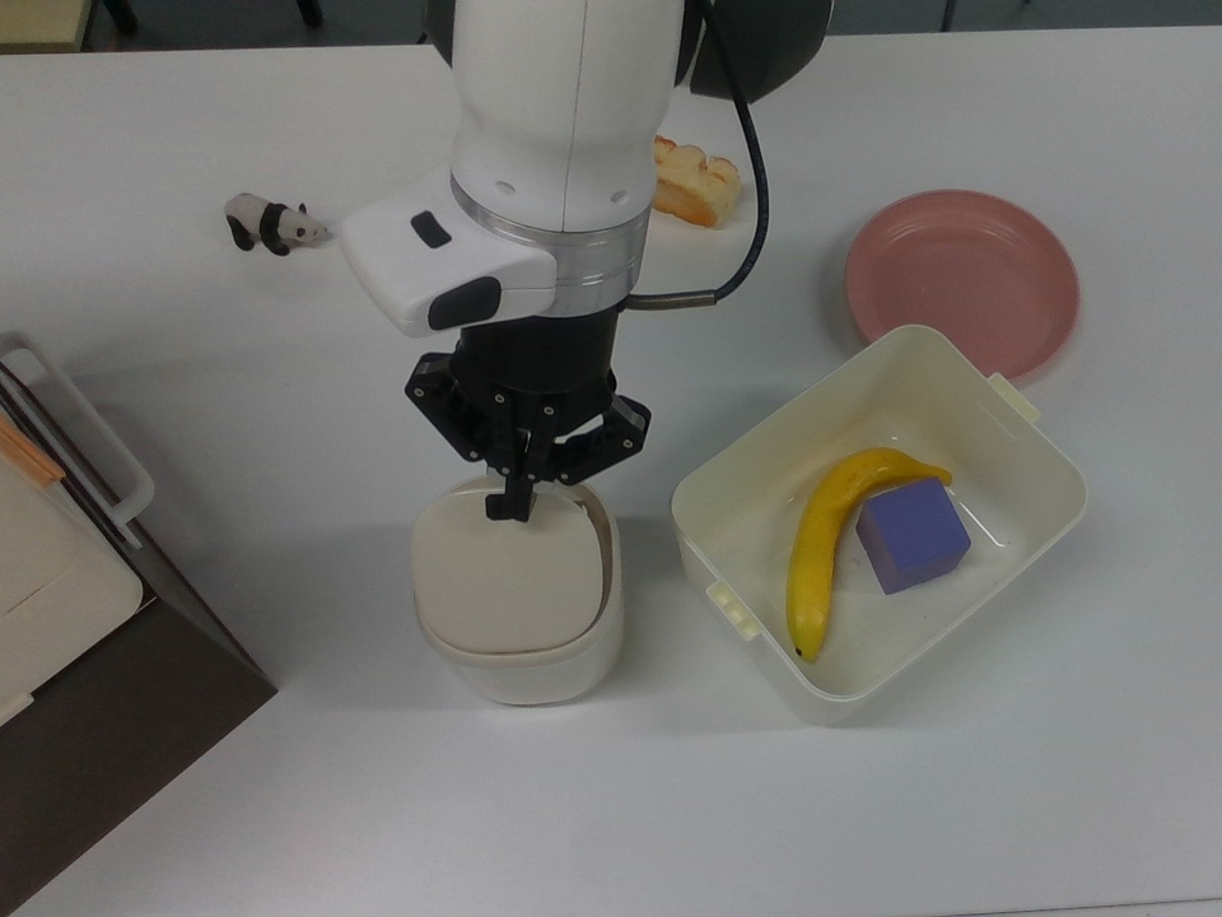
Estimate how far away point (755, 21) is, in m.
0.49
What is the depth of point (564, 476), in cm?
61.2
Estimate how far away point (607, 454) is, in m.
0.59
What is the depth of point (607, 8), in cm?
39.6
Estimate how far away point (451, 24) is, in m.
0.46
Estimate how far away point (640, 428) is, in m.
0.59
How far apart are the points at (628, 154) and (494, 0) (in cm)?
7.7
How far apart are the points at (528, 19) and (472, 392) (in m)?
0.22
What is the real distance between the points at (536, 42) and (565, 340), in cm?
14.7
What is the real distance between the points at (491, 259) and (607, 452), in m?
0.16
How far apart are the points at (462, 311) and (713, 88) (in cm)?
16.5
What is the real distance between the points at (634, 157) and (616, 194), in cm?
1.7
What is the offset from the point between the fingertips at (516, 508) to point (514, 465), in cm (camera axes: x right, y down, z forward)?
0.6, -2.5, -3.5
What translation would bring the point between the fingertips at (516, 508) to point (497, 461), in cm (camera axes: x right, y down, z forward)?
-0.2, -2.7, -4.5
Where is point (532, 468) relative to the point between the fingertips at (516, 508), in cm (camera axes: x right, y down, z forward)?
1.7, -2.4, -4.5
